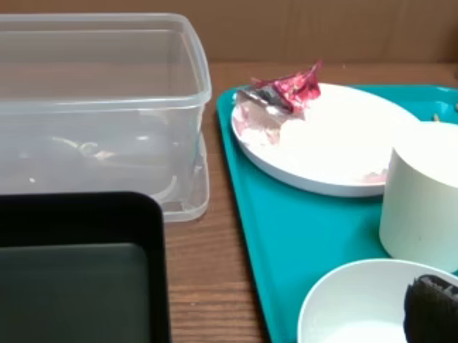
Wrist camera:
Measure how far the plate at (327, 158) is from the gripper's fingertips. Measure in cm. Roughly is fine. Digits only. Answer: 35
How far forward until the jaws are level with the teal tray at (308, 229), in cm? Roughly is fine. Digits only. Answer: 21
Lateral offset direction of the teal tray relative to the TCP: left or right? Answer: right
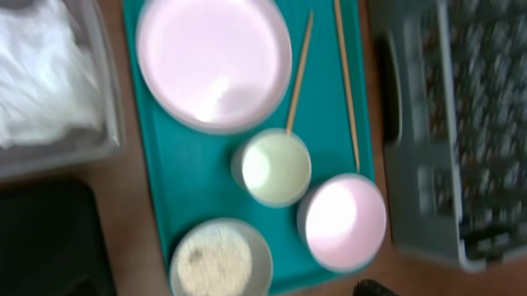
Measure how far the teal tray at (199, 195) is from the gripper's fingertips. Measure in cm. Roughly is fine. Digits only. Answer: 31
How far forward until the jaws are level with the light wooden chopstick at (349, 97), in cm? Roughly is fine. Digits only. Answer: 38
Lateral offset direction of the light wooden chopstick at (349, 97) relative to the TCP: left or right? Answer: right
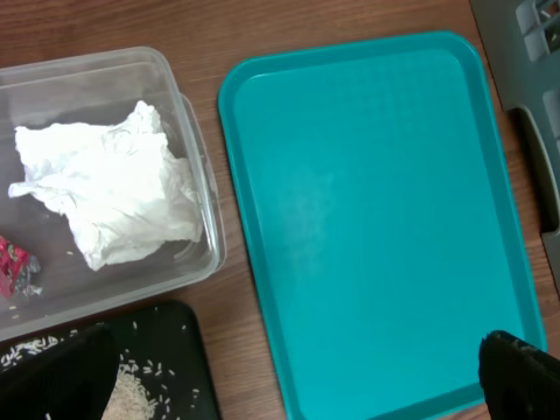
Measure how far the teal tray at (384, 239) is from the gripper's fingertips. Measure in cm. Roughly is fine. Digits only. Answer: 33
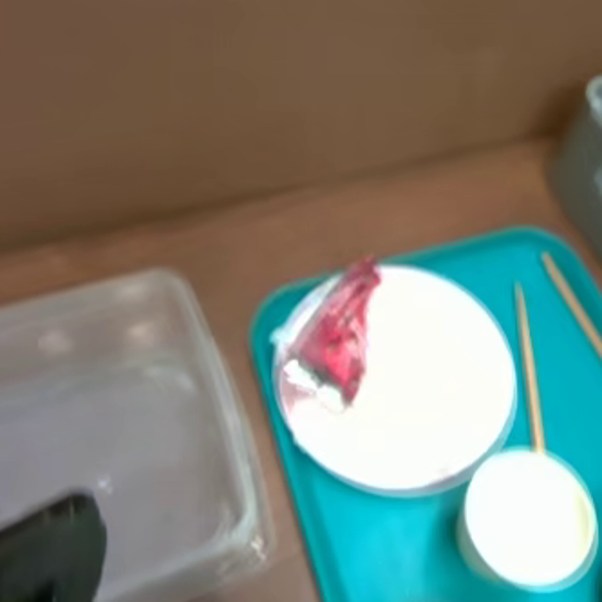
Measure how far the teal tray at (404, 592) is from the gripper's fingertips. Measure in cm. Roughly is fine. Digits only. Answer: 34
